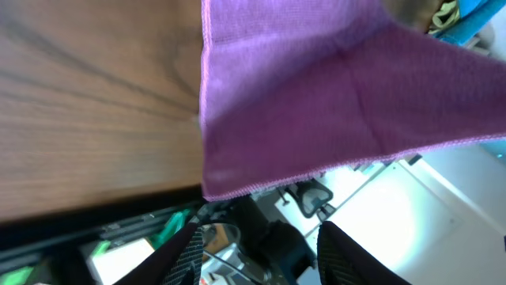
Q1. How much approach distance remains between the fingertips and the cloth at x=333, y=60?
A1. 17.7 cm

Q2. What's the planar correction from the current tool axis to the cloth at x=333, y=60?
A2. right by 7.3 cm, up by 3.6 cm

